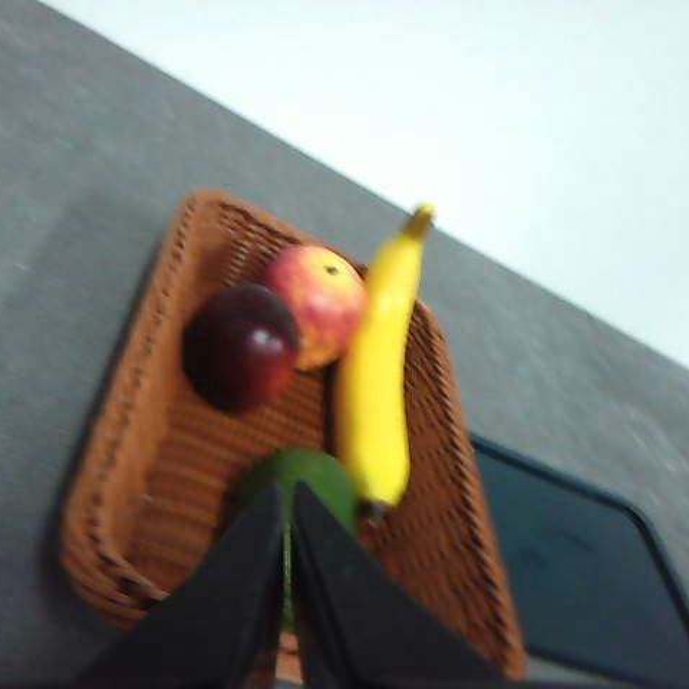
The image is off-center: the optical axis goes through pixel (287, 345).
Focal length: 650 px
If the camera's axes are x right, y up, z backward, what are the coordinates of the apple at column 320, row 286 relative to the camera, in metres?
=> (0.019, 0.034, -0.375)
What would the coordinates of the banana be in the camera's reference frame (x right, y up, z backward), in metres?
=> (0.045, -0.046, -0.356)
